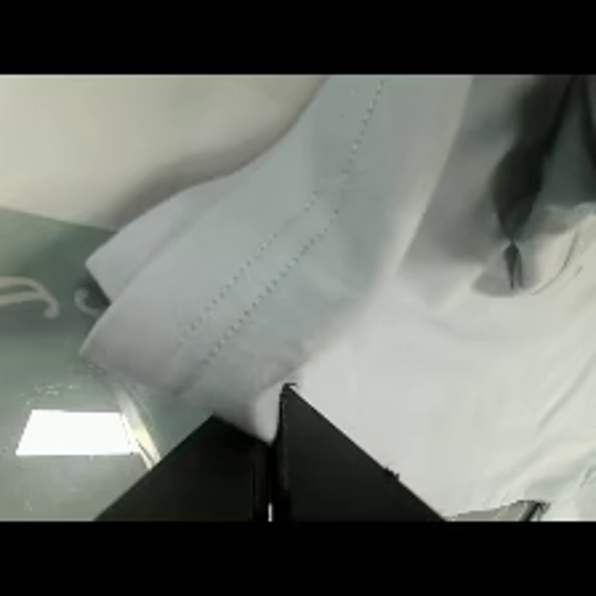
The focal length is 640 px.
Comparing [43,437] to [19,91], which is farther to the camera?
[43,437]

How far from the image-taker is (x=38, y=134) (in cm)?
12.7

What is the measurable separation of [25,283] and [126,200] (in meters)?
0.03

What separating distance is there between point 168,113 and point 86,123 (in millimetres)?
18

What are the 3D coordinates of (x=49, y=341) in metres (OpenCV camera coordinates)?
(-0.053, 0.008, 0.148)

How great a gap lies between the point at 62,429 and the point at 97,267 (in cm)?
4.6

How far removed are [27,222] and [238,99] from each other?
0.179ft

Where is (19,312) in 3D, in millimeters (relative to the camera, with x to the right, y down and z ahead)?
(-57, 1, 141)

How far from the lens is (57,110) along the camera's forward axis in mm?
127

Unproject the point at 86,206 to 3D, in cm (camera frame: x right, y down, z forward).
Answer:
(-4.2, -2.2, 13.9)

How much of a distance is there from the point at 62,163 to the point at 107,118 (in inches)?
0.52

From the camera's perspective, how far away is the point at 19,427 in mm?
155

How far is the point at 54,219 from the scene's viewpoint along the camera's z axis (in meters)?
0.14

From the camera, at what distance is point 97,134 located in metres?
0.13

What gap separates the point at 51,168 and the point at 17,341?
40mm

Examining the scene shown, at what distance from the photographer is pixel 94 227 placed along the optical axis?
0.466 feet

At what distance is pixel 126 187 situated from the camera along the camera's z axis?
14.2 cm

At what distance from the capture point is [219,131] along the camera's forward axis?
0.489ft

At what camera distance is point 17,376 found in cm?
14.8
